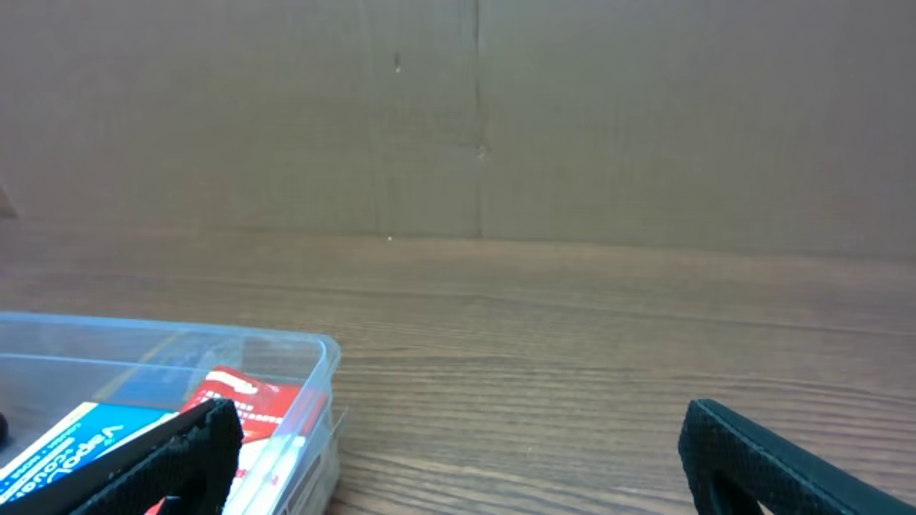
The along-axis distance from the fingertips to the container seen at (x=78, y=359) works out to 0.185 m.
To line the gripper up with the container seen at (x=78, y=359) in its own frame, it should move 0.261 m to the left and 0.126 m down.
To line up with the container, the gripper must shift left.
